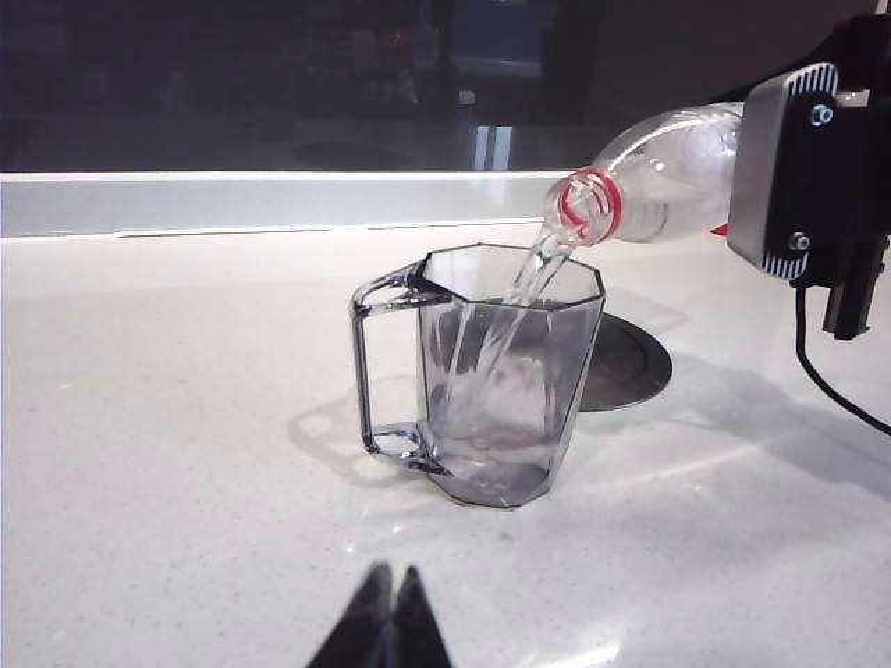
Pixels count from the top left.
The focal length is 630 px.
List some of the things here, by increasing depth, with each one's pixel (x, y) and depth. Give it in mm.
1. clear glass mug: [501, 386]; 261 mm
2. black round disc: [628, 366]; 424 mm

